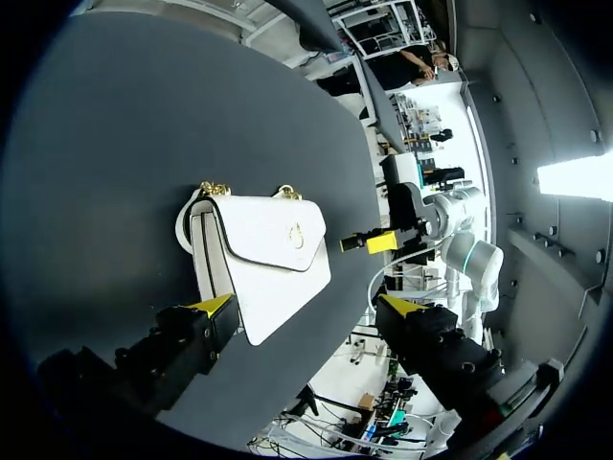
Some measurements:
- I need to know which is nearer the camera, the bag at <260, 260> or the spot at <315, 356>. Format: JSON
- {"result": "bag at <260, 260>"}
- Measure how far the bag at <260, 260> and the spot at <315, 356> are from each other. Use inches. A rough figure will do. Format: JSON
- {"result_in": 13}
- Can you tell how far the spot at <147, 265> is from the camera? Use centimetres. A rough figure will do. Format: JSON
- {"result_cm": 15}
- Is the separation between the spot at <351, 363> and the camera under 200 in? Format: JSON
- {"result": true}
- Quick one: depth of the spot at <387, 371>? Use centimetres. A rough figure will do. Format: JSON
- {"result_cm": 447}
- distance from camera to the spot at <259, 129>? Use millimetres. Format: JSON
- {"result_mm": 289}
